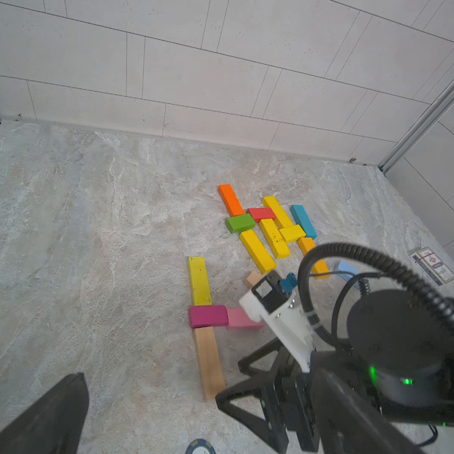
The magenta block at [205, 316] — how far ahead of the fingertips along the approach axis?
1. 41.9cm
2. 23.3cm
2
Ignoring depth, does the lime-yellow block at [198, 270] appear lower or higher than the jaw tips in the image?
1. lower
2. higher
2
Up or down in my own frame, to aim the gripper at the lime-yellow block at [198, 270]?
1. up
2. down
2
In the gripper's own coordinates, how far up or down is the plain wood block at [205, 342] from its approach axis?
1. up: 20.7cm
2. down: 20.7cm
2
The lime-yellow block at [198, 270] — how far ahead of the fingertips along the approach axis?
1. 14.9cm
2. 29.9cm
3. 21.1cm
2
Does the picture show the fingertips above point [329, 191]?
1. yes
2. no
2
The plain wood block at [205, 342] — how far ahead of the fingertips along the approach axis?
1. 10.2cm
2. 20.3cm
2
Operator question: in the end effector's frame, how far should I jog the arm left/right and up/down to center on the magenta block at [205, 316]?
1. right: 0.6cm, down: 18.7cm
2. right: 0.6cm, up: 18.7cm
1
